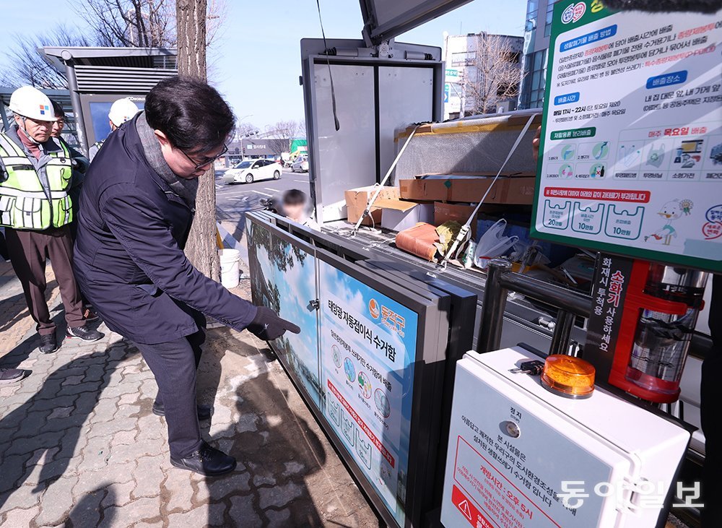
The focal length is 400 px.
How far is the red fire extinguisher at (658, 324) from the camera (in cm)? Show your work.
Edges: (671, 265), (642, 399)
Physical span ≈ 31.6 cm
Span in pixels = √((671 − 642)² + (399 − 265)²) = 137 px
Depth = focal length × physical span / span in pixels = 400 × 31.6 / 137 = 92.3 cm
